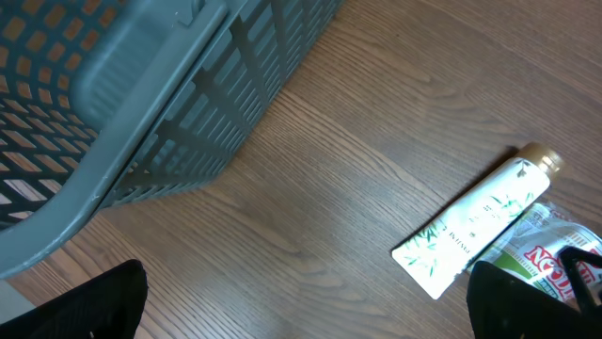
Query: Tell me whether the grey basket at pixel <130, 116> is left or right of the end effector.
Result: Left, I think.
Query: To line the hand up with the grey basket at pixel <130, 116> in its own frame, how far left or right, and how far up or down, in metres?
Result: Move the gripper 0.078 metres left and 0.033 metres up.
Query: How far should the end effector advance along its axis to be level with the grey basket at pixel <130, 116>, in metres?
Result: Roughly 0.065 metres ahead of the tips.
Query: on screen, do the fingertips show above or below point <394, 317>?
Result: The fingertips appear above point <394, 317> in the picture.
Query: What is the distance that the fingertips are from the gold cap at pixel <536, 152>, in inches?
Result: About 14.7 inches.
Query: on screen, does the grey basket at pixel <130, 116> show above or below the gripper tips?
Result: The grey basket at pixel <130, 116> appears above the gripper tips in the picture.
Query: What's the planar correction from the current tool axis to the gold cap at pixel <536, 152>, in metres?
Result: To center the gold cap at pixel <536, 152> on the tool axis, the gripper moves 0.269 metres right and 0.062 metres down.
